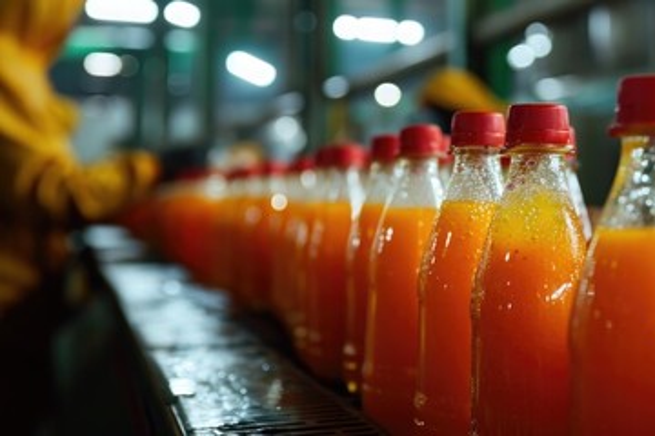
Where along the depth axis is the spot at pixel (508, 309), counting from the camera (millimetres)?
about 646 mm
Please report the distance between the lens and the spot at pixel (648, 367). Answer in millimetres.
about 571 mm
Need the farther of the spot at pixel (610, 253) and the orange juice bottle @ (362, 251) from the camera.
the orange juice bottle @ (362, 251)
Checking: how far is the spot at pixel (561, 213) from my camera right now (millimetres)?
about 670 mm
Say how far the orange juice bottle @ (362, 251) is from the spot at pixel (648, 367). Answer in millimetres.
about 353 mm
